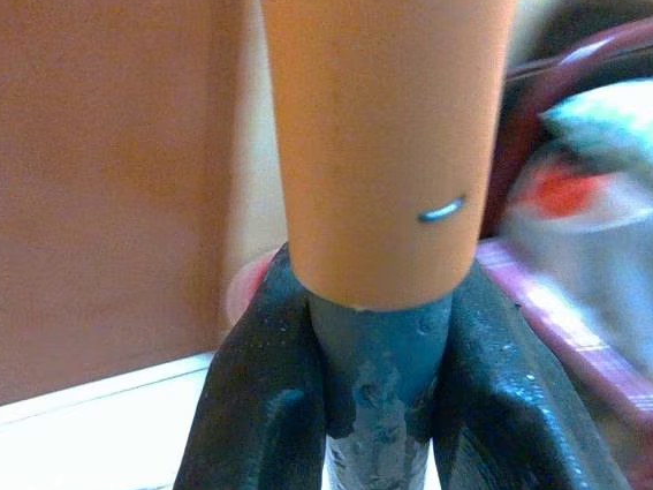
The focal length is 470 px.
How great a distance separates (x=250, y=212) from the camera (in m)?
0.805

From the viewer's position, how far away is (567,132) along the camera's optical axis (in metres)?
0.766

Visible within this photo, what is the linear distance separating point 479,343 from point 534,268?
0.855 m

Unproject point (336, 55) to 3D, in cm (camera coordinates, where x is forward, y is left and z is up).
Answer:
(4.9, -0.1, 2.0)

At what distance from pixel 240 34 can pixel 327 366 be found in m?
0.611

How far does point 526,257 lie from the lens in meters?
0.854

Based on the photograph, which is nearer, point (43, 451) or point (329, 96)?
point (329, 96)

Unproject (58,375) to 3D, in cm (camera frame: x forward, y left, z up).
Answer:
(83.5, 47.5, -23.1)

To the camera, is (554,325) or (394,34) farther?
(554,325)

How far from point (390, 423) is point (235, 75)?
0.628 meters

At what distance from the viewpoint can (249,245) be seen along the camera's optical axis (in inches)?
33.43

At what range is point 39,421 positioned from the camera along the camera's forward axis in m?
0.817

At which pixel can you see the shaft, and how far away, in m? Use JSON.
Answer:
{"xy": [378, 360], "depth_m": 0.063}

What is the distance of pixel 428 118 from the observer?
2.06 inches

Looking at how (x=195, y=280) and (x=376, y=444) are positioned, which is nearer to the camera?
(x=376, y=444)

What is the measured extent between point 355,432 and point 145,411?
0.900 meters

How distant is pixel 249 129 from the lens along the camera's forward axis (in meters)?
0.696

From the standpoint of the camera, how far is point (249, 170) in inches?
29.39
